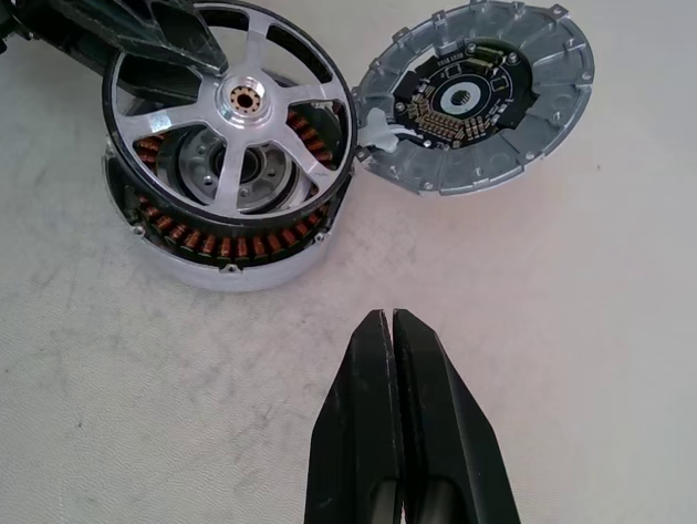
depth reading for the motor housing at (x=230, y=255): 15.3 centimeters
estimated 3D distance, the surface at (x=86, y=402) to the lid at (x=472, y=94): 17.7 centimeters
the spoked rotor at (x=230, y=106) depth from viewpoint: 14.5 centimeters
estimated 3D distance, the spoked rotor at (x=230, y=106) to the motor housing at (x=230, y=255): 5.0 centimeters
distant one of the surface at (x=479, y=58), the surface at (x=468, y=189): the surface at (x=479, y=58)
